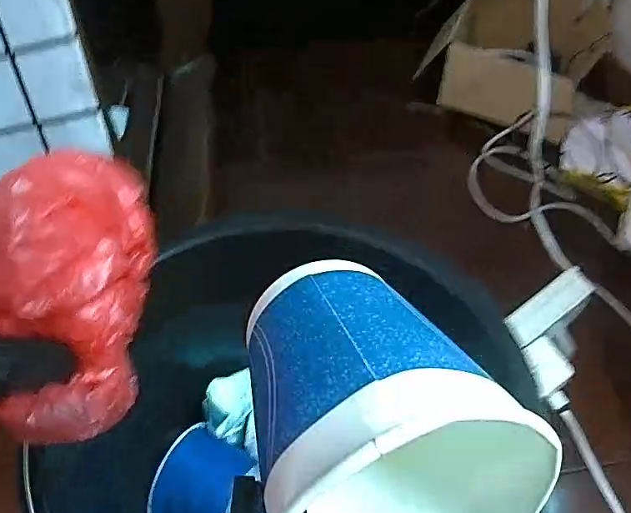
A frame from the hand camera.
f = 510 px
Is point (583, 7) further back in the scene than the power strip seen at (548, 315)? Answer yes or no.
yes
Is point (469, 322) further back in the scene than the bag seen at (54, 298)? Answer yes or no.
yes
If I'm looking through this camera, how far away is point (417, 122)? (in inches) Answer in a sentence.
The estimated depth of point (417, 122) from the camera is 29.5 in.
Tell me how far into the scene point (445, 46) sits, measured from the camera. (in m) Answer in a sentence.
Measured from the camera, point (445, 46) is 0.777 m away.
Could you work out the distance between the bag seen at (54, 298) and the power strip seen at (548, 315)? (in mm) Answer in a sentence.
As the crow flies, the bag seen at (54, 298) to the power strip seen at (548, 315) is 443 mm.
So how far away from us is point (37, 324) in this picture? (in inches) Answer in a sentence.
From the lens, point (37, 324) is about 4.9 in away.
